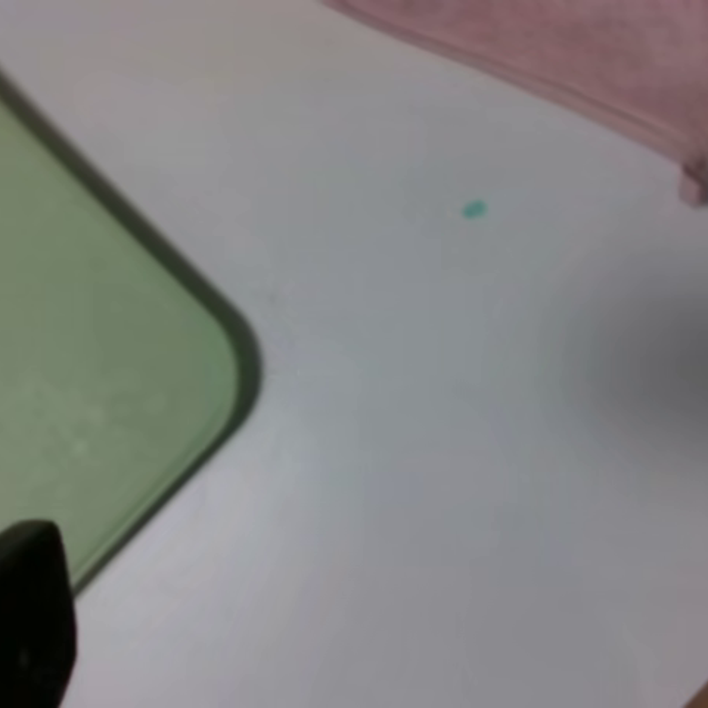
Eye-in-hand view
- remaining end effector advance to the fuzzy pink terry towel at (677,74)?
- I'd say 23.6 cm.
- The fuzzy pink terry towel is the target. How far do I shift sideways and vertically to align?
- You'd go 9.8 cm right and 4.3 cm up.
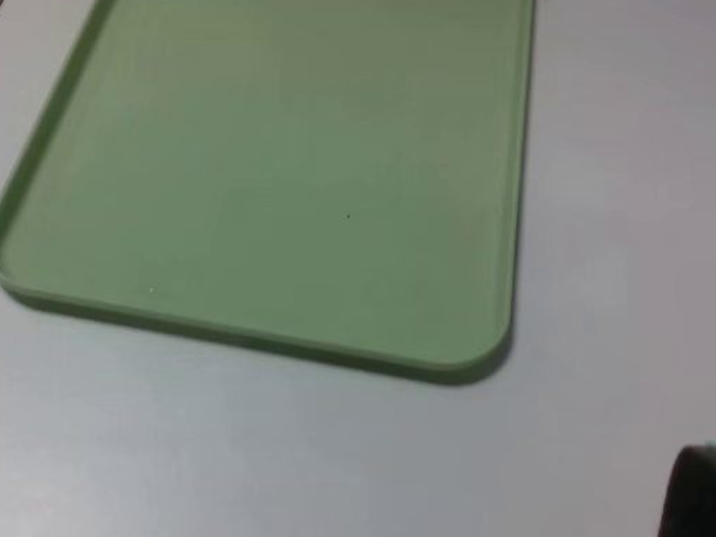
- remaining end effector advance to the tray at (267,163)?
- I'd say 34.0 cm.
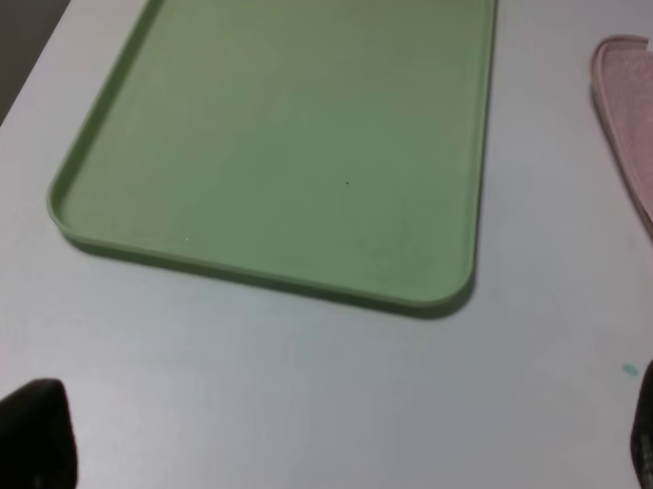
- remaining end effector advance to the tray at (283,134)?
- I'd say 34.2 cm.
